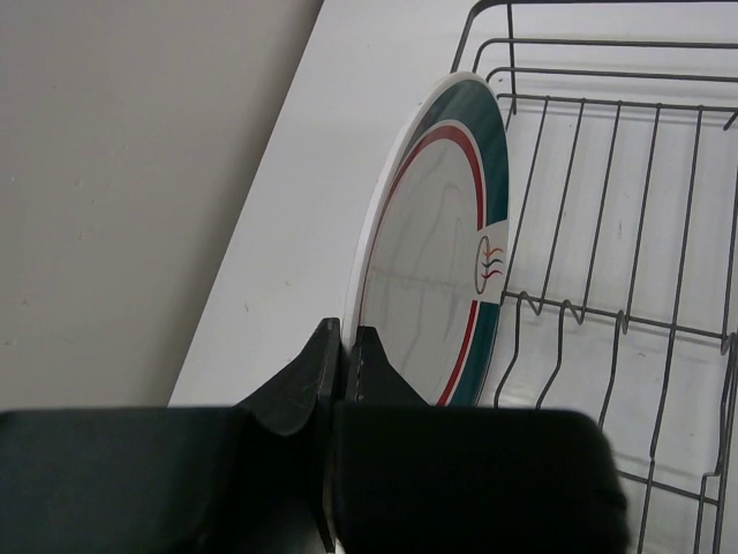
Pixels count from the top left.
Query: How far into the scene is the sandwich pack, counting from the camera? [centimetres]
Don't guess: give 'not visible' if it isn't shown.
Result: not visible
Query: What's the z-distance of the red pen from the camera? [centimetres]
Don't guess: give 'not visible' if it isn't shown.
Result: not visible
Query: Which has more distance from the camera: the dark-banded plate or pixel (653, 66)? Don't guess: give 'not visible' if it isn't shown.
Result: Pixel (653, 66) is farther.
